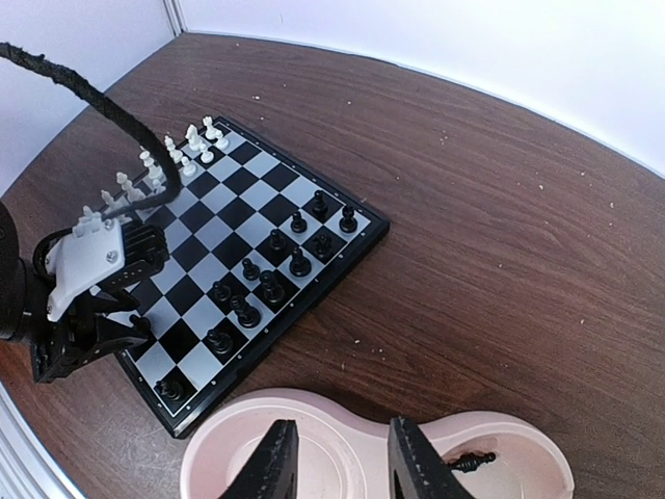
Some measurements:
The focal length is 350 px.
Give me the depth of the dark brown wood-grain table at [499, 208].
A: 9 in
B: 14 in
B
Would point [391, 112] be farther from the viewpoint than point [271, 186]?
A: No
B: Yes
B
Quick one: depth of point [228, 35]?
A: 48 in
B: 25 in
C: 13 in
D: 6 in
B
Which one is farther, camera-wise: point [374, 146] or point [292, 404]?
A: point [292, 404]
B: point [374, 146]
B
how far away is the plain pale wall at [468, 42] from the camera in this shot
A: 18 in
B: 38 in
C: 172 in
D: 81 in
A
